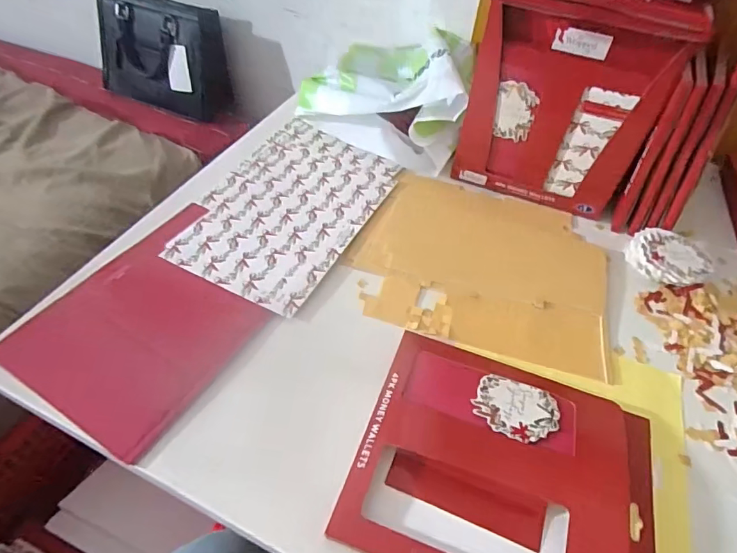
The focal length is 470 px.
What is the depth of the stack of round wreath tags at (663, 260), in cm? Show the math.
Endpoints: (629, 241), (709, 277)
Physical size ~ 10.1 cm
Size in pixels = sqrt((709 - 629)**2 + (277 - 241)**2) = 88 px
Distance = focal length * physical size / size in pixels = 470 * 10.1 / 88 = 53.9 cm
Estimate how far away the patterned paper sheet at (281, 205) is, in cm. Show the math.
Endpoints: (338, 139), (222, 287)
Physical size ~ 23.7 cm
Size in pixels = sqrt((338 - 222)**2 + (287 - 139)**2) = 188 px
Distance = focal length * physical size / size in pixels = 470 * 23.7 / 188 = 59.2 cm
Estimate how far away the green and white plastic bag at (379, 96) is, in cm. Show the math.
Endpoints: (297, 101), (467, 101)
Physical size ~ 24.6 cm
Size in pixels = 467 - 297 = 170 px
Distance = focal length * physical size / size in pixels = 470 * 24.6 / 170 = 68.0 cm
